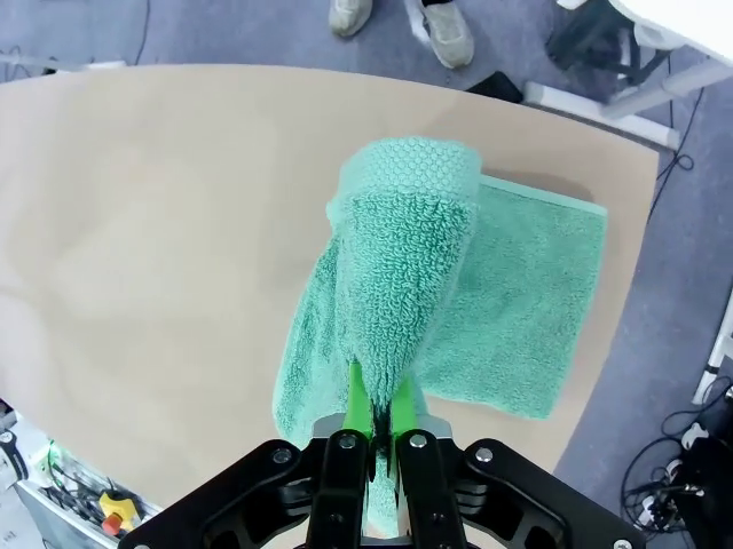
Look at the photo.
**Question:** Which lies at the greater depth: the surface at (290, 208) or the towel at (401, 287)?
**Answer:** It would be the surface at (290, 208).

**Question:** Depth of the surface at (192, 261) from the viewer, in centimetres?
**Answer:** I'd estimate 39.8 centimetres.

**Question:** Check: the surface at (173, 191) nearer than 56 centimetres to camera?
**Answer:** Yes.

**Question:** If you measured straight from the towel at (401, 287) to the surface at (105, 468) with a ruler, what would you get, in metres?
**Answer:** About 0.653 metres apart.

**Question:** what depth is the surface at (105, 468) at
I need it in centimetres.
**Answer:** 52.7 centimetres from the camera.

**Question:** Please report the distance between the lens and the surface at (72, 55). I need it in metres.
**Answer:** It's 1.333 metres away.

